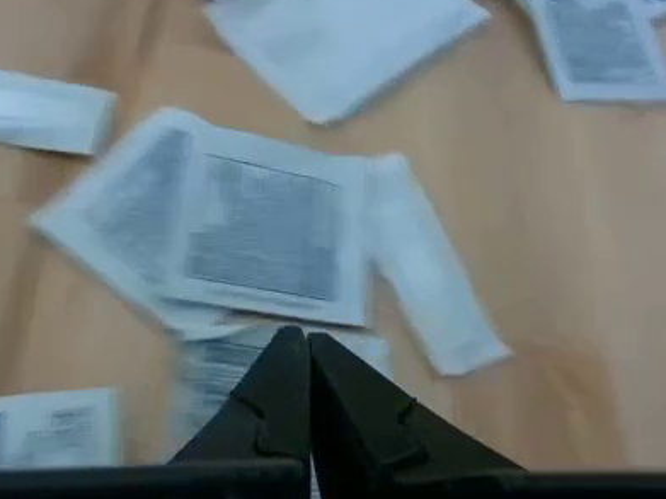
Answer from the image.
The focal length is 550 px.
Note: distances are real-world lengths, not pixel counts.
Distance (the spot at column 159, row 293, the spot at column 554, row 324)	100 millimeters.
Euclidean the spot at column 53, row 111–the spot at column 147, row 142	26 millimeters.
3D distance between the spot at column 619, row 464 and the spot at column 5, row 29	194 millimeters.
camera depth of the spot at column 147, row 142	140 millimeters.
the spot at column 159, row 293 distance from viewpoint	121 millimeters.
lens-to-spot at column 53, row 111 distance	137 millimeters.
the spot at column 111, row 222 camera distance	126 millimeters.
